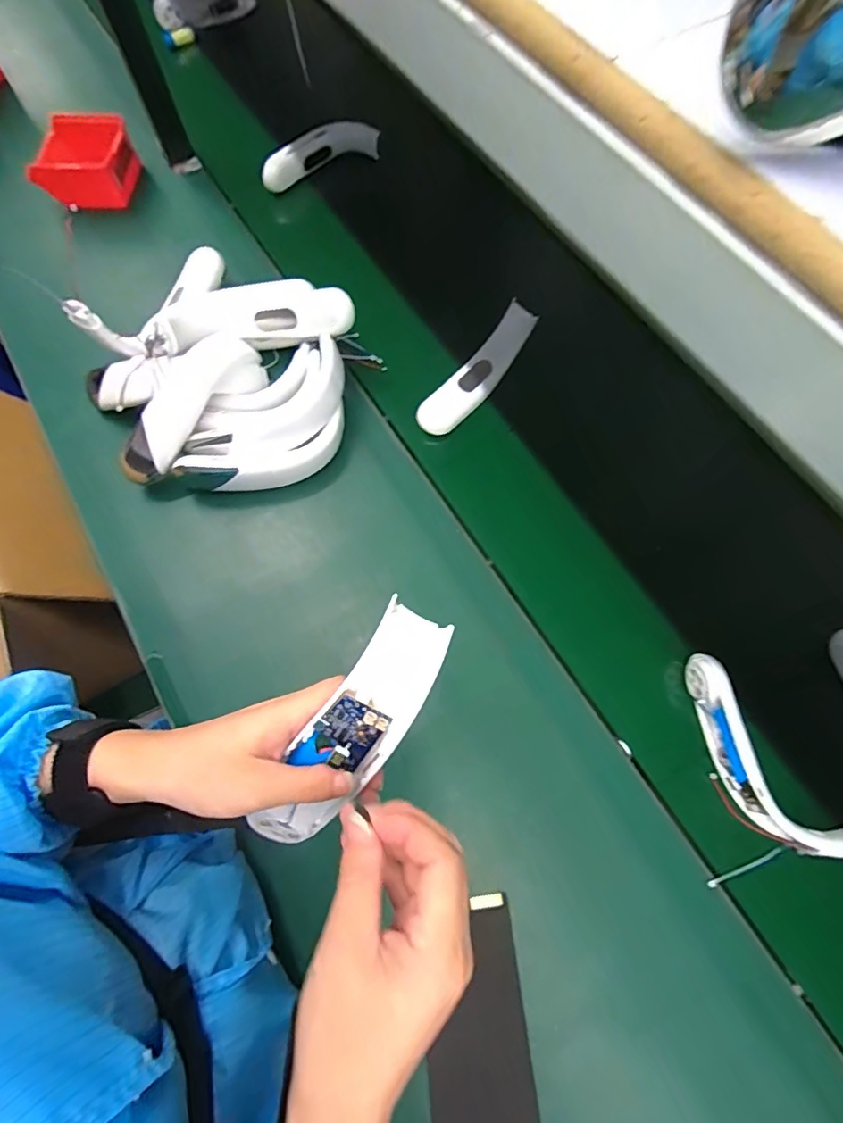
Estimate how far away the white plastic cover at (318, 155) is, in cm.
81.1
